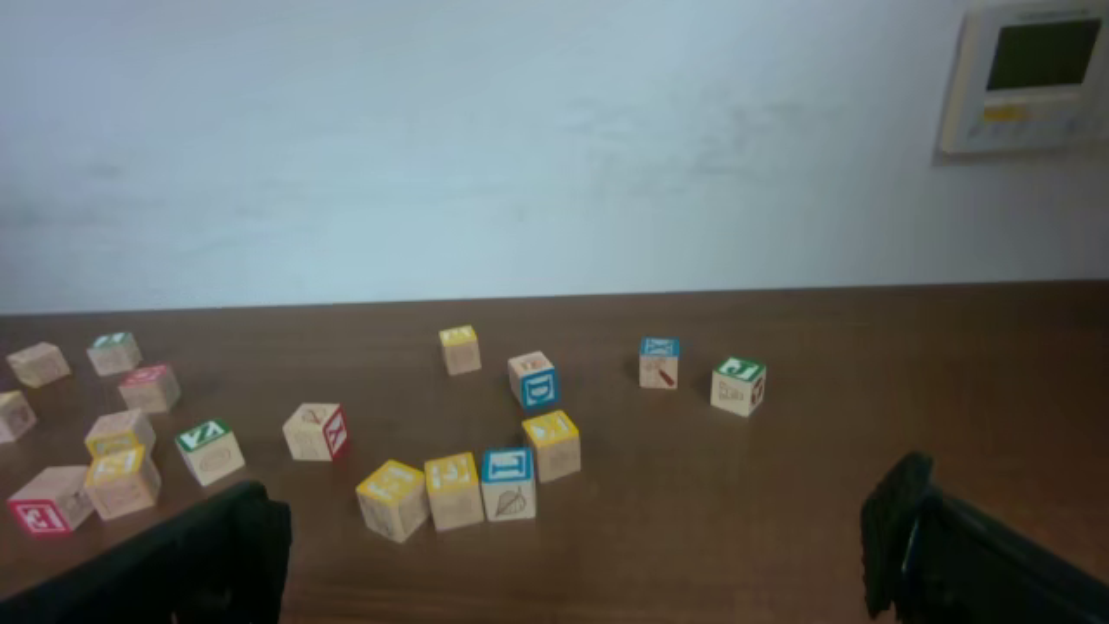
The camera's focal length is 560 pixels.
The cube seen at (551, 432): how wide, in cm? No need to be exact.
roughly 3 cm
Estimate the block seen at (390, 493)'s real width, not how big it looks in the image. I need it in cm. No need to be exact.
Around 5 cm across.
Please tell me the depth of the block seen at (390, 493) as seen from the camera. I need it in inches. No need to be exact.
It's 13 in away.
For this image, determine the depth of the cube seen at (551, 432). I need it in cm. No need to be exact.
About 37 cm.
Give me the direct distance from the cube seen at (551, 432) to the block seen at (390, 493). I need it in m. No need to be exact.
approx 0.11 m
